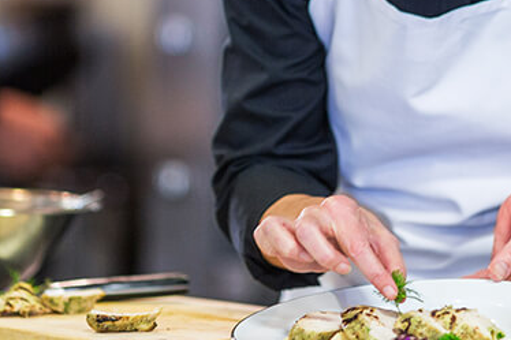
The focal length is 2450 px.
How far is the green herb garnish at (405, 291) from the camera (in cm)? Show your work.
Opposite edges: (398, 270), (398, 308)
Physical size ≈ 2.9 cm
Size in pixels = 308 - 270 = 38 px
Distance from the camera = focal length · physical size / size in pixels = 2450 · 2.9 / 38 = 187.0 cm
